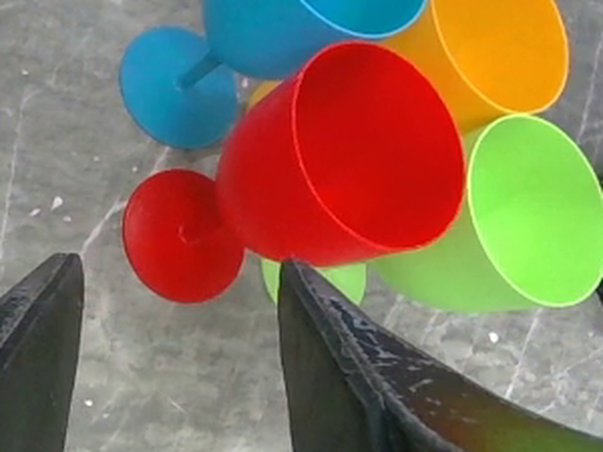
How far back from the lens is the spot at pixel (169, 236)?
1) 29 cm 2) 42 cm 3) 63 cm 4) 19 cm
=> 2) 42 cm
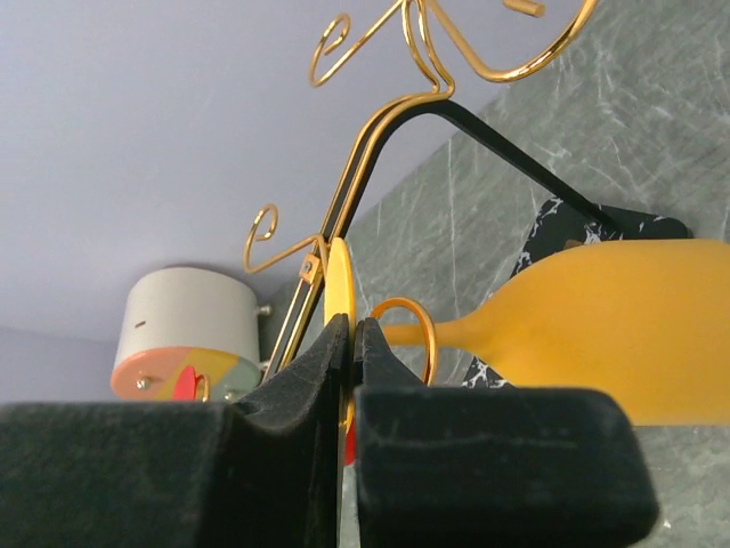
How far back from the lens is the spot at pixel (461, 259)?
1) 247 cm 2) 56 cm 3) 520 cm 4) 117 cm
=> 2) 56 cm
